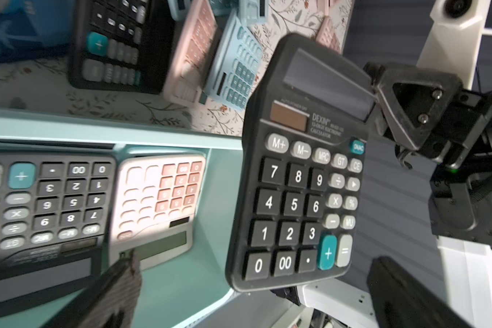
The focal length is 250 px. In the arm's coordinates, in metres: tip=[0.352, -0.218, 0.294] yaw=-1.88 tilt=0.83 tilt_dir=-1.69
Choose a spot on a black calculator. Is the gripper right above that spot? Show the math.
Black calculator: at (310, 104)
Where the gripper would land: (79, 129)
Offset right in the image ~ 0.086 m
Offset up in the image ~ 0.042 m
Image right, in the arm's axes = (cos(yaw), sin(yaw)) = (cos(-1.88), sin(-1.88)) = (-0.304, -0.953)
Image up, in the arm's axes = (-sin(yaw), cos(yaw)) = (0.953, -0.304)
Move = offset right * image right + offset up * image up = 0.086 * (-0.304, -0.953) + 0.042 * (0.953, -0.304) = (0.014, -0.095) m
Target = tip + move = (0.352, -0.218) + (0.014, -0.095) = (0.366, -0.313) m
Length of the move = sqrt(0.014**2 + (-0.095)**2) = 0.096 m
Lined up (within 0.02 m)? 0.096 >= 0.02, so no
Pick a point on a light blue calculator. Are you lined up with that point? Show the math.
Light blue calculator: at (238, 56)
Where the gripper would land: (79, 129)
Offset right in the image ~ 0.224 m
Offset up in the image ~ 0.058 m
Image right, in the arm's axes = (cos(yaw), sin(yaw)) = (cos(-1.88), sin(-1.88)) = (-0.304, -0.953)
Image up, in the arm's axes = (-sin(yaw), cos(yaw)) = (0.953, -0.304)
Move = offset right * image right + offset up * image up = 0.224 * (-0.304, -0.953) + 0.058 * (0.953, -0.304) = (-0.013, -0.231) m
Target = tip + move = (0.352, -0.218) + (-0.013, -0.231) = (0.339, -0.449) m
Length of the move = sqrt((-0.013)**2 + (-0.231)**2) = 0.231 m
Lined up (within 0.02 m)? 0.231 >= 0.02, so no
